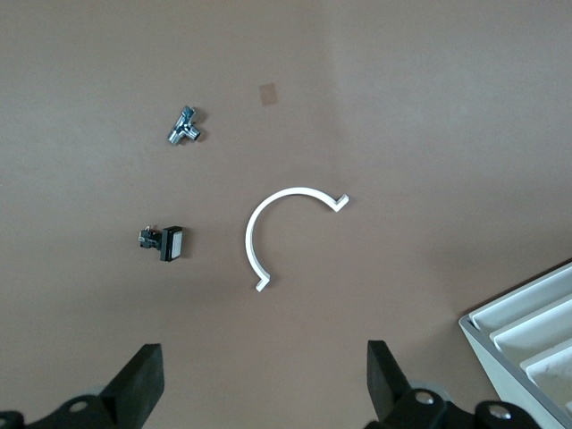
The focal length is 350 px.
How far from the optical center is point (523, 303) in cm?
52.7

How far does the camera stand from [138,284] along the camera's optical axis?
56.2 cm

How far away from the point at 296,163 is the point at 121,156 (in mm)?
268

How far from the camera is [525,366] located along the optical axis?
40.9 cm

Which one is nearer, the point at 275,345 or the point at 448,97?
the point at 448,97

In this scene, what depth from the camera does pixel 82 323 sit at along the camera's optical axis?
0.57 metres

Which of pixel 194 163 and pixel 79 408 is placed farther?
pixel 194 163

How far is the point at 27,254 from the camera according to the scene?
0.56 metres

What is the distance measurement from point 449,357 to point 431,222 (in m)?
0.23

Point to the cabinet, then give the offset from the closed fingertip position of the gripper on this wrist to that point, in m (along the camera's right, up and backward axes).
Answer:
(527, 345), offset (0.338, -0.112, -0.306)

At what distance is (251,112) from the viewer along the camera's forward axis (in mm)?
514

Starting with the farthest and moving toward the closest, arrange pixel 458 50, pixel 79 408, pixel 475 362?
pixel 475 362
pixel 458 50
pixel 79 408

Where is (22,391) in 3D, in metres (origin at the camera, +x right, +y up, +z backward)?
(-0.461, -0.299, -0.596)

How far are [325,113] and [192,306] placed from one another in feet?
1.21

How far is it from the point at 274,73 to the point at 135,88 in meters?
0.21

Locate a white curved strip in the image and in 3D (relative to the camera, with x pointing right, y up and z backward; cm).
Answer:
(249, 234), at (-5.8, -2.4, -52.0)

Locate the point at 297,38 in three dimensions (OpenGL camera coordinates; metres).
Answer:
(0.012, 0.259, -0.497)

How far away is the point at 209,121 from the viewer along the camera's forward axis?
20.41 inches

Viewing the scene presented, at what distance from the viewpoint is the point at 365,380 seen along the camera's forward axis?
22.73 inches
